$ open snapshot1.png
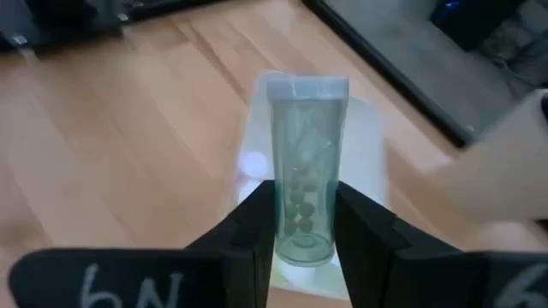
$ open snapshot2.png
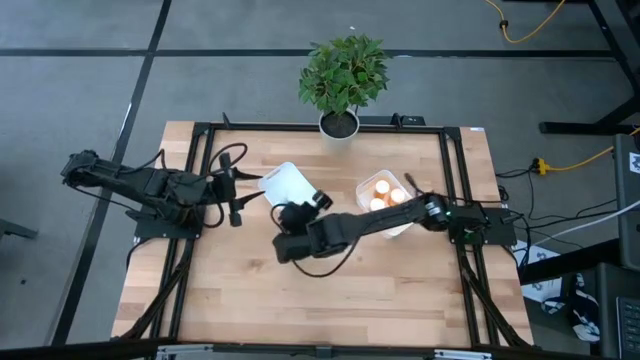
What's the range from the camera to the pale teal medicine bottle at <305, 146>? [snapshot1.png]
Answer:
3.5 inches
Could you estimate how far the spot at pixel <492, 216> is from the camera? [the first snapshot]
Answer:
13.4 inches
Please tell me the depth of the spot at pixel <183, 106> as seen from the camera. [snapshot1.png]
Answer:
12.9 inches
